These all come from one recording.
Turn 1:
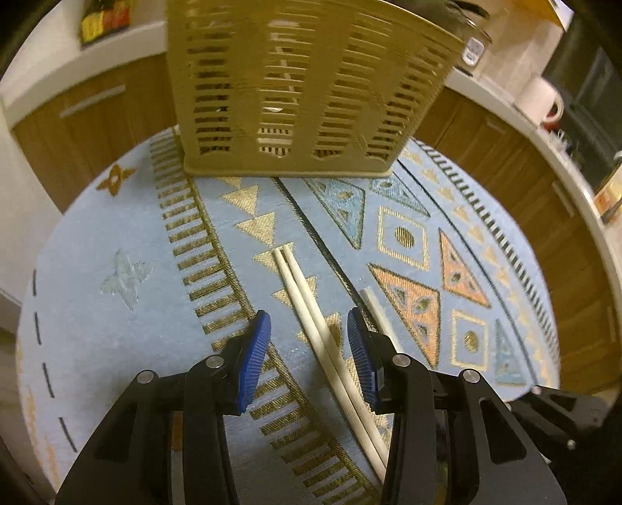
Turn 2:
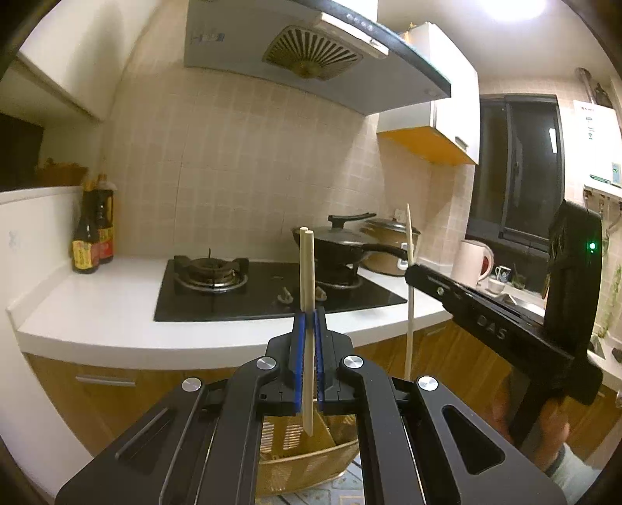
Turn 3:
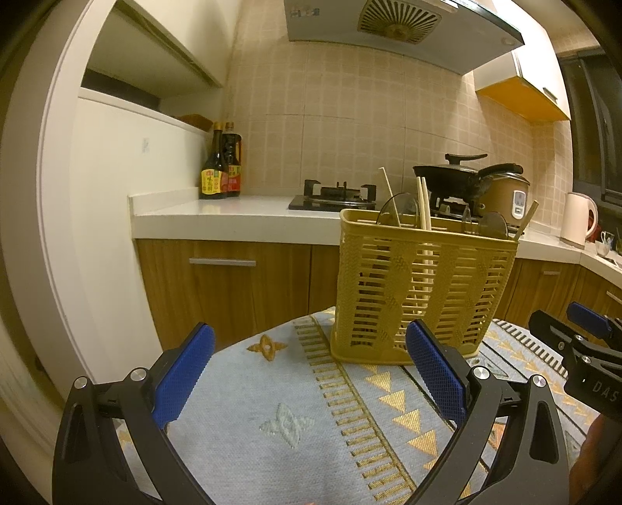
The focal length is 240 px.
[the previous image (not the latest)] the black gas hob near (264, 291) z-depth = 24 inches.
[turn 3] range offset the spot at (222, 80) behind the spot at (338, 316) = 21 inches.
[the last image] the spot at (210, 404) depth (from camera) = 6 inches.
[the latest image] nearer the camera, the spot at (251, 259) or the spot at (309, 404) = The spot at (309, 404).
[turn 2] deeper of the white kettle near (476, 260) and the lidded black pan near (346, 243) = The white kettle.
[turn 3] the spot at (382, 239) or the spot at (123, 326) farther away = The spot at (123, 326).
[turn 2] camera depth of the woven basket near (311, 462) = 7 inches.
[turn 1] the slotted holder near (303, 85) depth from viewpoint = 4 inches.
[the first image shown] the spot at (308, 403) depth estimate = 4 inches.
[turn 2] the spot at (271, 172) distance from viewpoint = 35 inches.
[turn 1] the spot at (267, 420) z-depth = 4 inches.
